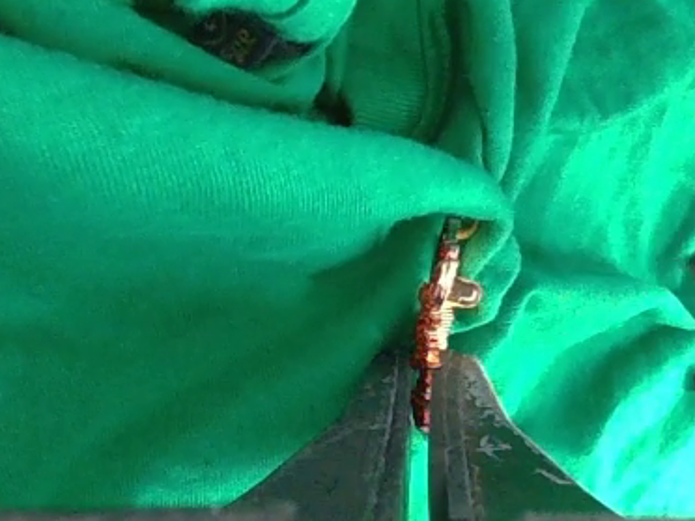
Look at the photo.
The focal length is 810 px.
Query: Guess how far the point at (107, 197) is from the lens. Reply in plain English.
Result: About 9.6 centimetres from the camera.
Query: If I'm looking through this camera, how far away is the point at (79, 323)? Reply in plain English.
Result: Roughly 12.3 centimetres.
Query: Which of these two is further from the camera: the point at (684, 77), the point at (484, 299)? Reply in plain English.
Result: The point at (684, 77) is the more distant one.
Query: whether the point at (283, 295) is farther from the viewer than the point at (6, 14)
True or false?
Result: True.
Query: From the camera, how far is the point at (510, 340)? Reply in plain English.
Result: Roughly 17.7 centimetres.
